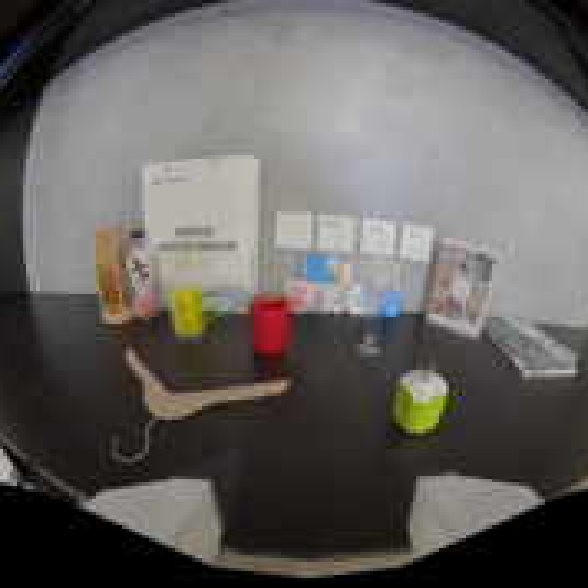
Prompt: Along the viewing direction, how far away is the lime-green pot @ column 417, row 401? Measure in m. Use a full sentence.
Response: Seen from the camera, the lime-green pot @ column 417, row 401 lies at a depth of 0.300 m.

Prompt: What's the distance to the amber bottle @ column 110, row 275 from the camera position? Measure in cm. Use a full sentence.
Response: Along the camera's viewing axis, the amber bottle @ column 110, row 275 is 56.7 cm out.

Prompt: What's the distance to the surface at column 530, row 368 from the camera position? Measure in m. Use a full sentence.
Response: The surface at column 530, row 368 has a depth from the camera of 0.441 m.

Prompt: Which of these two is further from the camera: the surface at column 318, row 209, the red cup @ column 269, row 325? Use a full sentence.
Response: Out of the surface at column 318, row 209 and the red cup @ column 269, row 325, the one further from the camera is the surface at column 318, row 209.

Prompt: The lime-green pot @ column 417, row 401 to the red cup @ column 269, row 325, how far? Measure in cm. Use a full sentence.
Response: The estimated distance from the red cup @ column 269, row 325 to the lime-green pot @ column 417, row 401 is 26.6 cm.

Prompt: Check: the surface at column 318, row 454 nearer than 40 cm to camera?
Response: yes

